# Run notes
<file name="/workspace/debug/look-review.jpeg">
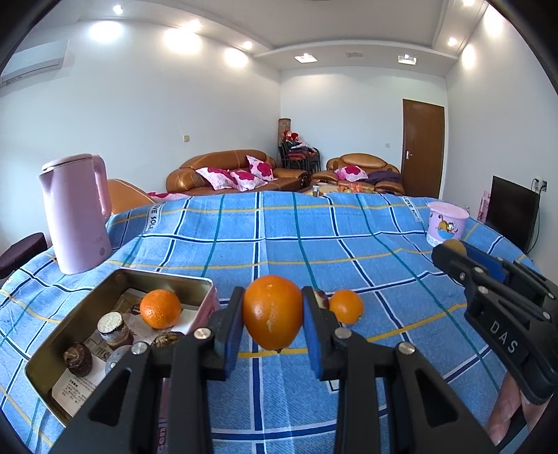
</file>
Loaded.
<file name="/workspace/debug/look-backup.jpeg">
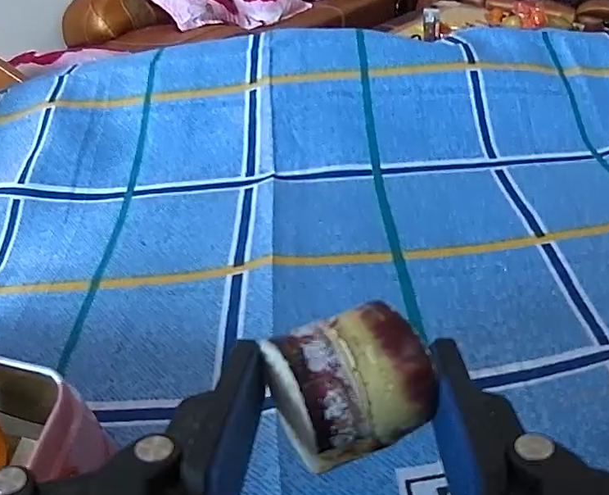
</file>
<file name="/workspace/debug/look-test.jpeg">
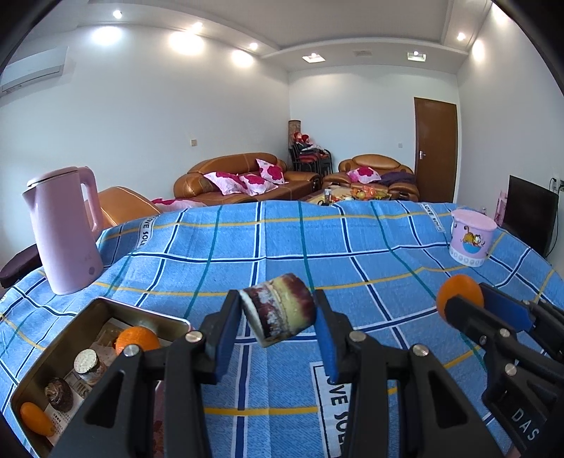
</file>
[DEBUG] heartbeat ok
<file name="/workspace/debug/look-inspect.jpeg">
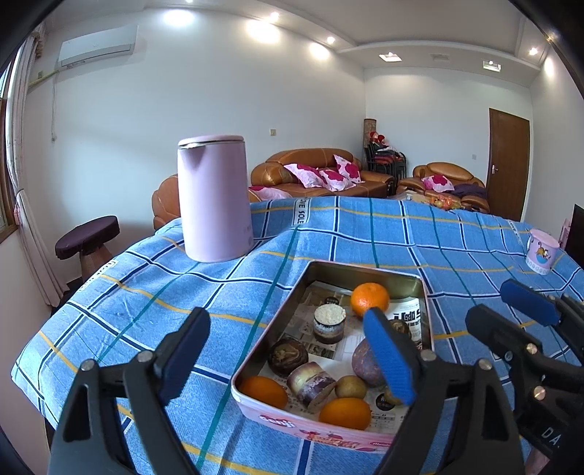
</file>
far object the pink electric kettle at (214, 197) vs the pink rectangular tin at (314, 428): The pink electric kettle
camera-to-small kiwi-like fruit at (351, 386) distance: 15 cm
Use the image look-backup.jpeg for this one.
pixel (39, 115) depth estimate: 33 cm
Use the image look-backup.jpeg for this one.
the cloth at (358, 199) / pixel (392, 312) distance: 18 cm
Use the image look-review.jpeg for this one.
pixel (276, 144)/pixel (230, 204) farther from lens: Pixel (276, 144)
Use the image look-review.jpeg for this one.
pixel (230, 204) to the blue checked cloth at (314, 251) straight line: 20 cm
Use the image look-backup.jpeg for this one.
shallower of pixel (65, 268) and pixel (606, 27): Pixel (65, 268)
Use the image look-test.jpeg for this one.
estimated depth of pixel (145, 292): 27 cm
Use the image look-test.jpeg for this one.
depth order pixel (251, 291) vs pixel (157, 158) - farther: Pixel (157, 158)
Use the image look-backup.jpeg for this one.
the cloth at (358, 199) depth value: 28 cm
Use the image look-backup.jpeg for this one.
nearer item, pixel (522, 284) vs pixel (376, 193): Pixel (522, 284)
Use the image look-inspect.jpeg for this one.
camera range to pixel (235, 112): 214 cm
